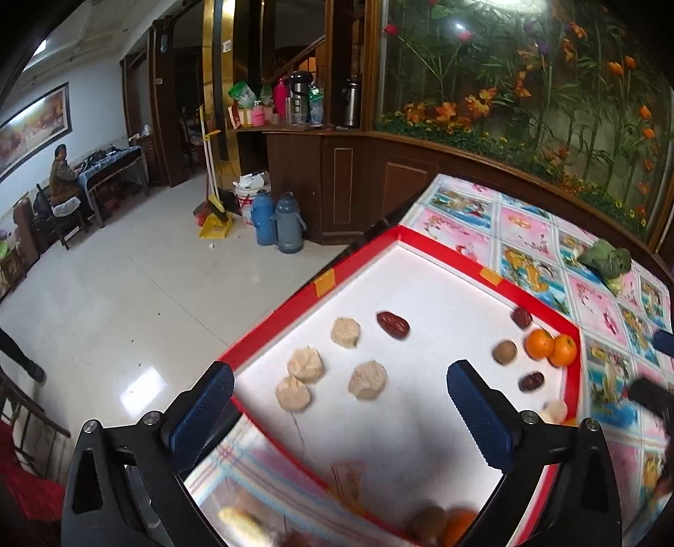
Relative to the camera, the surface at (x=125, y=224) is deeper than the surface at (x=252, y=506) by 201 cm.
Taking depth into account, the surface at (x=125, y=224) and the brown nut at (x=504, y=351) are 325 cm apart.
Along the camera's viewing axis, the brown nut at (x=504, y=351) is 21 cm out.
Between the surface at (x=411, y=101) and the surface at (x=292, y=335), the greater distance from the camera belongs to the surface at (x=411, y=101).
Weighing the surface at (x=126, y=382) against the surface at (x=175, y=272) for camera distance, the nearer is the surface at (x=126, y=382).
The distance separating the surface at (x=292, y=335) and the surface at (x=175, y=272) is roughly 175 cm.
